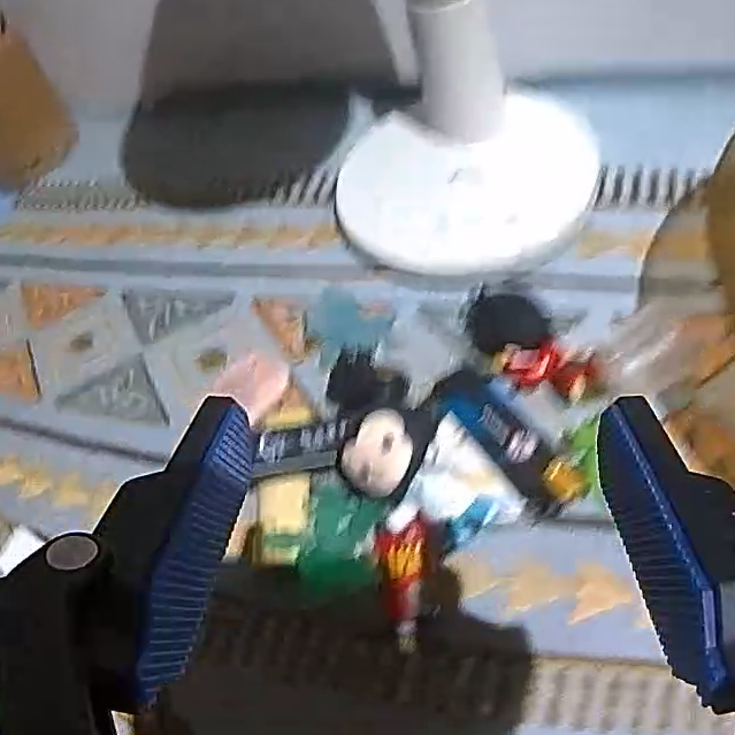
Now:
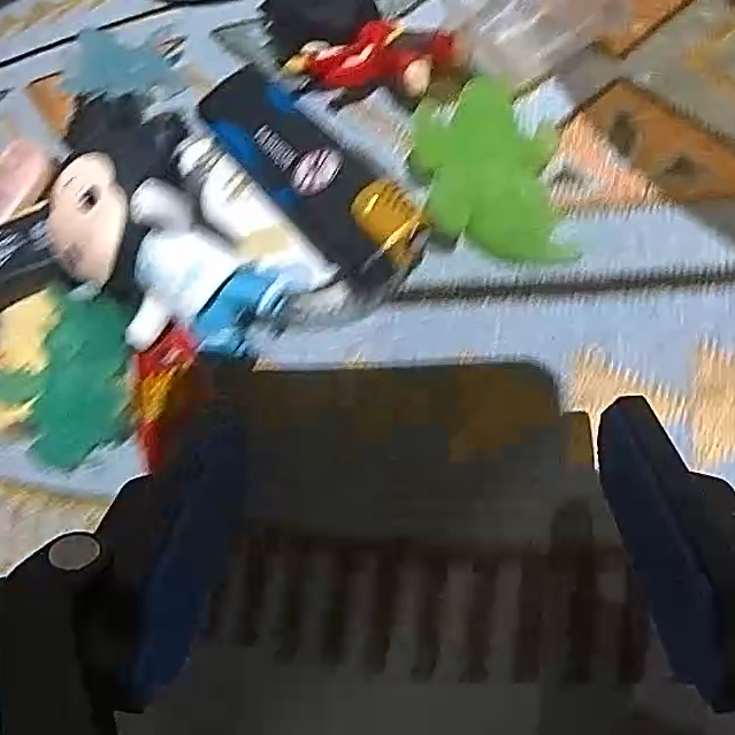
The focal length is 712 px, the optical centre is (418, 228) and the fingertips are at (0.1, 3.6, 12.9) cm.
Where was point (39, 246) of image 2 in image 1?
[312, 454]
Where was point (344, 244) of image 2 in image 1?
[536, 491]
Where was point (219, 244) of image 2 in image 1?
[457, 478]
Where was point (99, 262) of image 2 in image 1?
[388, 484]
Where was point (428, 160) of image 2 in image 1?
[582, 445]
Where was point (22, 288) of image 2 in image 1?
[293, 476]
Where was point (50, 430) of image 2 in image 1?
[310, 575]
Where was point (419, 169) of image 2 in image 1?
[571, 446]
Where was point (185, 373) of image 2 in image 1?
[418, 550]
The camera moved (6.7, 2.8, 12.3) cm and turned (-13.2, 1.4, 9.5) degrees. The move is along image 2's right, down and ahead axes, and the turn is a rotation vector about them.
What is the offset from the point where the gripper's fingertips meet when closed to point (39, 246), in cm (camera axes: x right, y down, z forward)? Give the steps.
Match in image 1: (312, 454)
Lens distortion: too large to triangulate
Depth by eye ~ 19.0 cm
Right of the camera ~ -11.2 cm
Down from the camera ~ 0.5 cm
From the fingertips = (right, down, depth) - fingertips = (-11.2, 0.5, 19.0) - (0.1, 3.6, 12.9) = (-11.3, -3.1, 6.1) cm
Between the fingers? no
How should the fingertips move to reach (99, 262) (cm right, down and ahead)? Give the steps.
Match in image 1: (388, 484)
Lens distortion: too large to triangulate
Depth by eye ~ 15.6 cm
Right of the camera ~ -7.5 cm
Down from the camera ~ 0.8 cm
From the fingertips = (right, down, depth) - fingertips = (-7.5, 0.8, 15.6) - (0.1, 3.6, 12.9) = (-7.6, -2.8, 2.7) cm
Between the fingers? no
